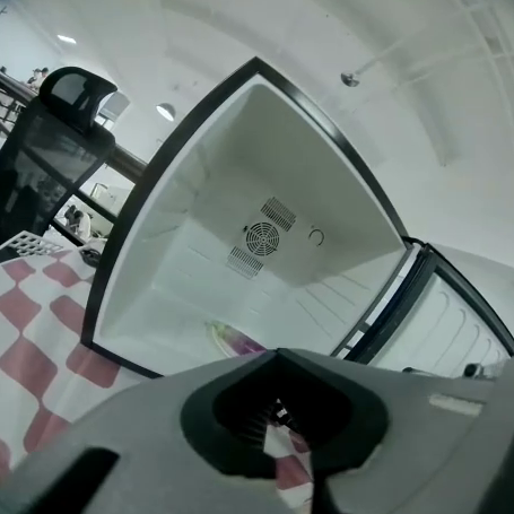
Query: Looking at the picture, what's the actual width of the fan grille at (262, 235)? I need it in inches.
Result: The fan grille at (262, 235): about 3.2 inches.
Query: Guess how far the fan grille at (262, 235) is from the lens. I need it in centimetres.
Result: Roughly 41.0 centimetres.
